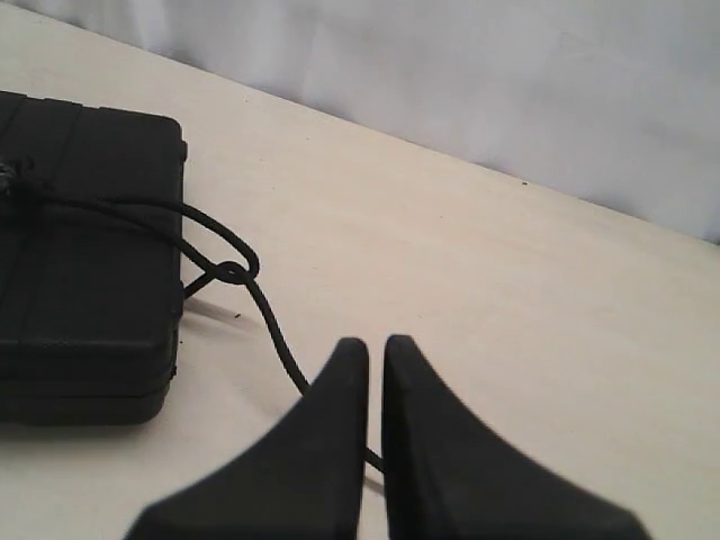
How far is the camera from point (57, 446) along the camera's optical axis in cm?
27.0

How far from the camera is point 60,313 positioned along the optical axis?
0.25 metres

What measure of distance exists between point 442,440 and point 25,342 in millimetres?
222

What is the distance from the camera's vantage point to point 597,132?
67.4cm

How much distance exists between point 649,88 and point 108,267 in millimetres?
609

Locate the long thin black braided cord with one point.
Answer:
(276, 331)

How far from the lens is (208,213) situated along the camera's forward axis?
17.95 inches

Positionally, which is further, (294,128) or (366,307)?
(294,128)

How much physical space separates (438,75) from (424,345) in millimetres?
388

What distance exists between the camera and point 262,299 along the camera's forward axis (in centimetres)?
33.3

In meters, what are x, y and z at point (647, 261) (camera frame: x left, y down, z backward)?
(-0.329, 0.018, -0.638)

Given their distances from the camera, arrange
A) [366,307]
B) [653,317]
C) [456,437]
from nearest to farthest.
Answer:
[456,437] < [366,307] < [653,317]

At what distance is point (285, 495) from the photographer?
6.2cm

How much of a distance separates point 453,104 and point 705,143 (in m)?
0.30

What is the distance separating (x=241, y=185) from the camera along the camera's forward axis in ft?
1.66

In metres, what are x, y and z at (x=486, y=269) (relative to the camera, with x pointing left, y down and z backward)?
(-0.119, 0.022, -0.517)

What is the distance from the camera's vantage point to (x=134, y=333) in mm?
257
